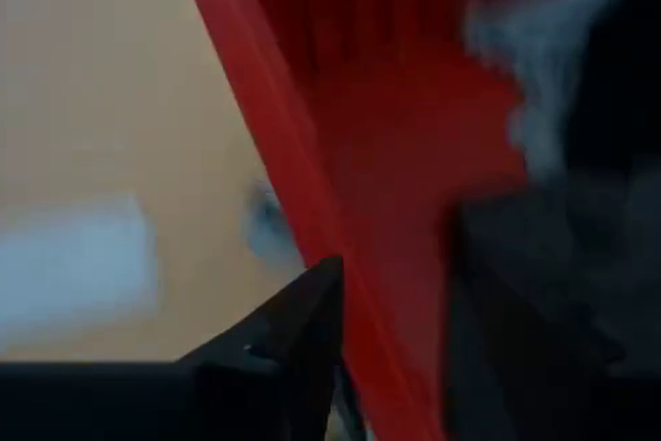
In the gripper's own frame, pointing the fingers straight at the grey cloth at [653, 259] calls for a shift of 18.4 cm right and 8.7 cm down.
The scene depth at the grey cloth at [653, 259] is 30.5 cm.
